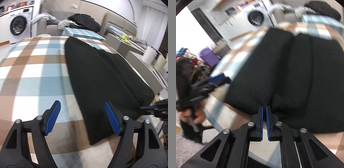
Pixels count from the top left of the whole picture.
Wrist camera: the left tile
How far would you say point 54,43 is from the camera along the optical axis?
1.327 ft

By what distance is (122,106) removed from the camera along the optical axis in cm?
19.6

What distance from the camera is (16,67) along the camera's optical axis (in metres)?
0.215

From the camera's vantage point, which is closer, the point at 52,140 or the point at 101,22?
the point at 52,140

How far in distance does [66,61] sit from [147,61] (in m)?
0.579

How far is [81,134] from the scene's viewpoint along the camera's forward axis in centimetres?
14.6

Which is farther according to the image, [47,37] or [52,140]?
[47,37]

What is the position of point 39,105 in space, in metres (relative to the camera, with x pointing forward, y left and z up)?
(0.164, 0.103, -0.051)

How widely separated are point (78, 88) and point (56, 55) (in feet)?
0.661

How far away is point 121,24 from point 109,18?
2.238 ft

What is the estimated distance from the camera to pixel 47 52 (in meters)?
0.323

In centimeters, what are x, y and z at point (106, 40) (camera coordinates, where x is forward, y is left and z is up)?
(109.5, -36.1, 67.2)

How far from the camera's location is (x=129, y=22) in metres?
2.334

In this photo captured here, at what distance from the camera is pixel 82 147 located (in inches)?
4.91

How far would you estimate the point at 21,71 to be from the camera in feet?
0.694

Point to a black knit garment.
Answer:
[101,77]

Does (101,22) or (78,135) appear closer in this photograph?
(78,135)

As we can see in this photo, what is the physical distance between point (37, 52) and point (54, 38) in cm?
22.6

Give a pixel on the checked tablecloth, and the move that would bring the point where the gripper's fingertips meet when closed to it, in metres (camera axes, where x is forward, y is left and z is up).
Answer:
(26, 72), offset (0.084, 0.186, 0.068)
